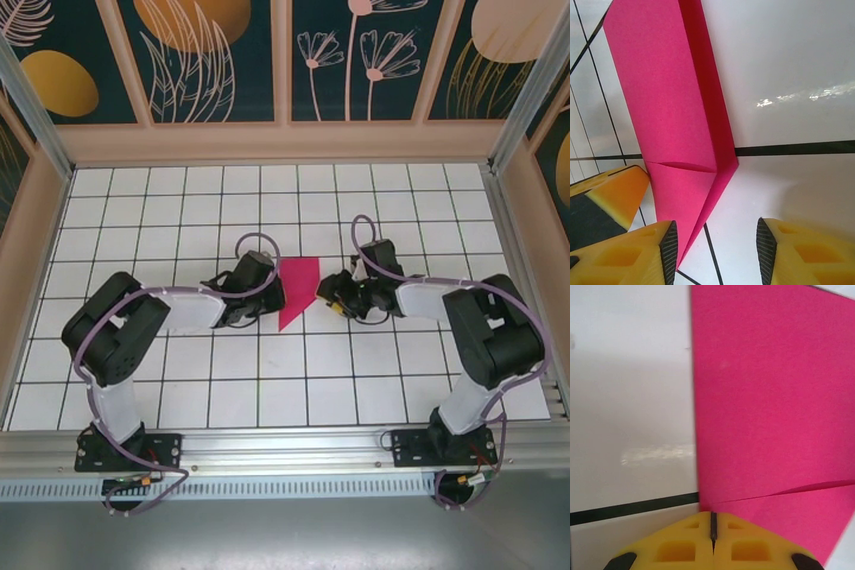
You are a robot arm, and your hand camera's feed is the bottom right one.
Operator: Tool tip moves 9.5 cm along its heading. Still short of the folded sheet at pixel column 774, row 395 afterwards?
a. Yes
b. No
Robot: b
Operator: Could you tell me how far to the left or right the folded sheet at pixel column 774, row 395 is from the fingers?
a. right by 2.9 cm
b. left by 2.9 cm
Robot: a
